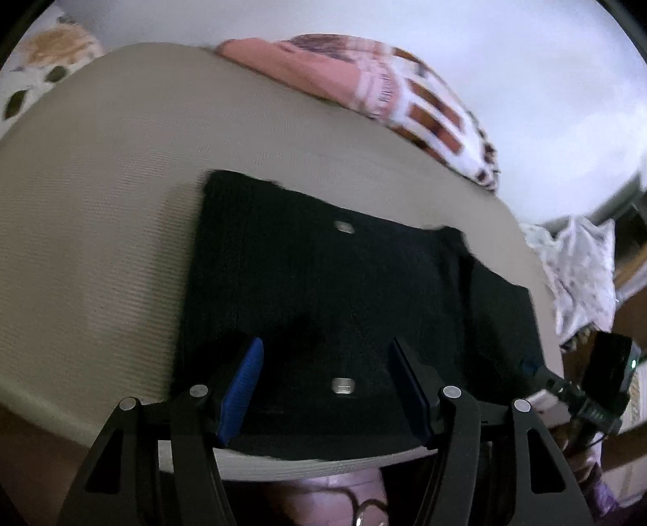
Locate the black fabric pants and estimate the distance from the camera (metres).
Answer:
(344, 300), 0.170 metres

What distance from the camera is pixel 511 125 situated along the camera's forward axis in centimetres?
56.0

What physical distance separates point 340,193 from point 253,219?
15.0 cm

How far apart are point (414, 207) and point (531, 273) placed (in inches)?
19.41

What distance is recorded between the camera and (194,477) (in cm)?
3.8

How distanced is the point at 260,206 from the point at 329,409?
0.13m

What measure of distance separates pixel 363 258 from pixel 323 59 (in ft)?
1.24

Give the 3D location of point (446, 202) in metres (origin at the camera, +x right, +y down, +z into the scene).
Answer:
(0.219, -0.109, 0.411)

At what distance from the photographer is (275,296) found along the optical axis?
0.14 metres

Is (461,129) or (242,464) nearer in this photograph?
(242,464)

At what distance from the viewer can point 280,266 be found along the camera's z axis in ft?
0.49

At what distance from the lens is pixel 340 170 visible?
29.9cm

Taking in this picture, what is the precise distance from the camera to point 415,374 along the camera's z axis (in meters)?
0.08

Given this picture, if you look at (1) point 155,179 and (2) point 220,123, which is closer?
(1) point 155,179

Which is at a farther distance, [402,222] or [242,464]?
[402,222]

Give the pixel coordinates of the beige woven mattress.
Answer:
(94, 209)

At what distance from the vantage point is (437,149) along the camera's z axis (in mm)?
469

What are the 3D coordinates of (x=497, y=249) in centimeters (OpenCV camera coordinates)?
(36.1, -3.1, 44.6)

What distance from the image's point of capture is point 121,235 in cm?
14.4
